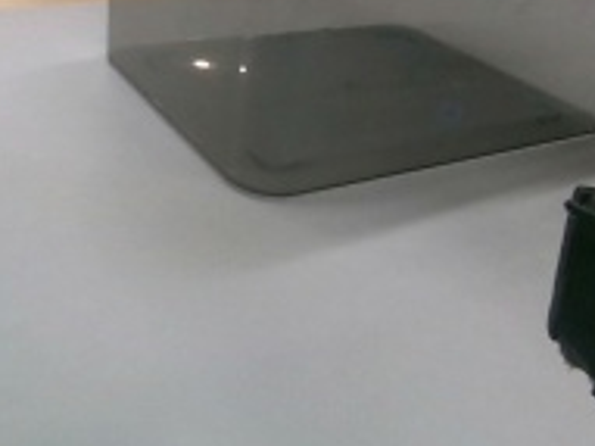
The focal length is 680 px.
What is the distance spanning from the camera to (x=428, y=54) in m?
0.26

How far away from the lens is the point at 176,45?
0.28 m

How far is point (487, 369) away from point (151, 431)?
0.10 meters

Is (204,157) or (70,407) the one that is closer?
(70,407)

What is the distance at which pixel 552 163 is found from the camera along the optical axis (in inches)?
13.09

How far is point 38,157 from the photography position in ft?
0.84

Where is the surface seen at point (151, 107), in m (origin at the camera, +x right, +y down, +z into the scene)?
(-0.068, -0.054, 0.307)

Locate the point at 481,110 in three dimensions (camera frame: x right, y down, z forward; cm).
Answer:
(7.6, -4.8, 30.2)

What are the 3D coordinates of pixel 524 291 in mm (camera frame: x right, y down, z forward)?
(74, 22, 246)

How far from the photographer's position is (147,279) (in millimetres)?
212

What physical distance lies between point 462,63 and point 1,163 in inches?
7.29

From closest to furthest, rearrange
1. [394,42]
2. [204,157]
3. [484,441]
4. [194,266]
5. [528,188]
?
[484,441]
[194,266]
[394,42]
[204,157]
[528,188]

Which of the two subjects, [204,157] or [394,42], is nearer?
[394,42]

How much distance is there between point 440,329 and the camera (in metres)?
0.22

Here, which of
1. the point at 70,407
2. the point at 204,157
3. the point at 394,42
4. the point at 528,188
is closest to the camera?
the point at 70,407

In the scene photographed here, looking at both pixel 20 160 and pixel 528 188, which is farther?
pixel 528 188

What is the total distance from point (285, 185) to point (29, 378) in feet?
0.41

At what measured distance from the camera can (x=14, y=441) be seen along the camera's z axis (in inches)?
6.13

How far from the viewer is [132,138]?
0.922ft

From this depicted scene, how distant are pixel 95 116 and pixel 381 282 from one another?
0.15 meters

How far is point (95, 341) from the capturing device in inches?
7.34

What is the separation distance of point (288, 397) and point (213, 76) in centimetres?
12.9

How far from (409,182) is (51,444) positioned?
18.5 centimetres
